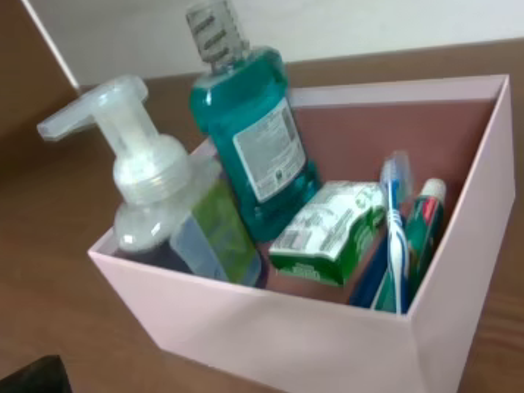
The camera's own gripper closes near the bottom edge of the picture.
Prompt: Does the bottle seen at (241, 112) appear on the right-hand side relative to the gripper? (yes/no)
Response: no

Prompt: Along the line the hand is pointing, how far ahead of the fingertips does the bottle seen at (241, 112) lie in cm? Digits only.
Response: 24.6

